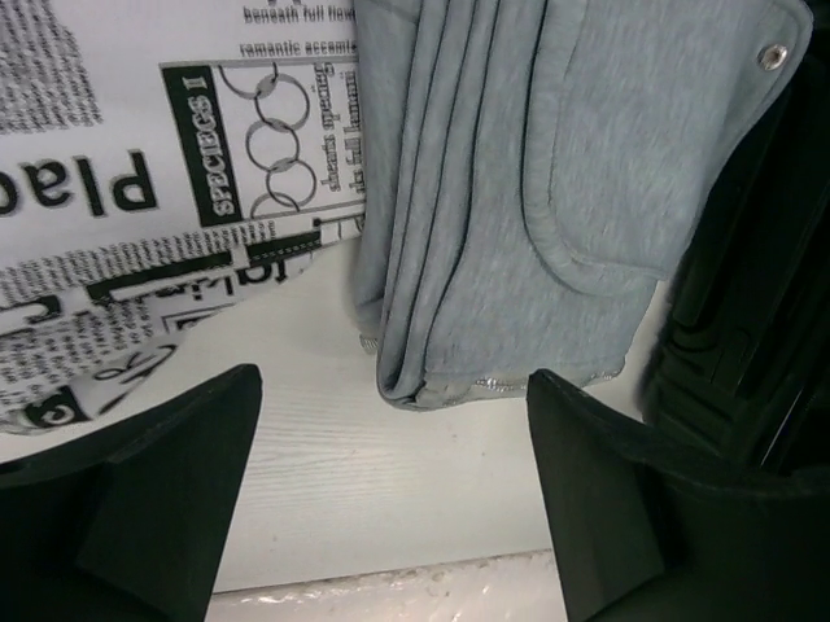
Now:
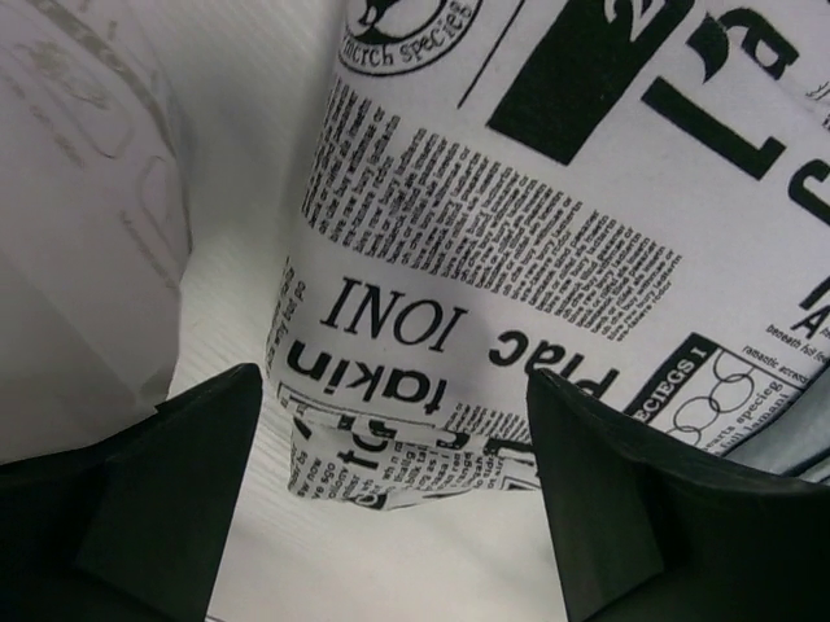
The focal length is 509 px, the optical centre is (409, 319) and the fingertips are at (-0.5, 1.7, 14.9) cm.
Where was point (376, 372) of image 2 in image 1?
out of view
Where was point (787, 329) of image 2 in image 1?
[267, 5]
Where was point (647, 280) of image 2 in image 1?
[41, 40]
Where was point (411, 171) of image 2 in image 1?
out of view
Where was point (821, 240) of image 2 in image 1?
out of view
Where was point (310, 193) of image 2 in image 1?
out of view
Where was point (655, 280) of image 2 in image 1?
[49, 35]
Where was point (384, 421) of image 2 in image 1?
out of view
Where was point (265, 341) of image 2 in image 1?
out of view
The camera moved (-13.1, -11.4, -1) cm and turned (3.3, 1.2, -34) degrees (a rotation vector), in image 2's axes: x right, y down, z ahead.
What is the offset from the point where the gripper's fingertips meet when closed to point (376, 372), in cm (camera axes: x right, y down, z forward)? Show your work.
Match in image 1: out of view, so can't triangulate
Depth by eye ~ 16.6 cm
Right of the camera = (x - centre x) * depth / focal length = (376 - 409) * 16.6 / 509 = -1.1 cm
Down from the camera = (y - centre y) * depth / focal length = (372 - 319) * 16.6 / 509 = 1.7 cm
From the fingertips = (right, down, depth) - fingertips = (-1.1, 1.7, 16.6) - (-0.5, 1.7, 14.9) = (-0.6, 0.0, 1.7) cm
Between the fingers? maybe
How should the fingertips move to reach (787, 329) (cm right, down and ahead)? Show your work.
Match in image 1: (267, 5)
Lens distortion: small
Without the rotation = (267, 5) rotated by (-3.3, -1.2, 34) degrees = (447, 15)
Shift in x = 447 - 787 = -340 px
Pixels from centre = 447 - 409 = 38 px
Depth = (focal length * move right - pixels from centre * move ahead) / shift = (509 * (-13.1) - 38 * (-1)) / (-340) = (-6667.9 - (-38)) / (-340) = -6629.9 / (-340) = 19.5 cm
Right of the camera ~ 14.7 cm
Down from the camera ~ 0.4 cm
From the fingertips = (right, down, depth) - fingertips = (14.7, 0.4, 19.5) - (-0.5, 1.7, 14.9) = (15.2, -1.3, 4.6) cm
Between the fingers? no
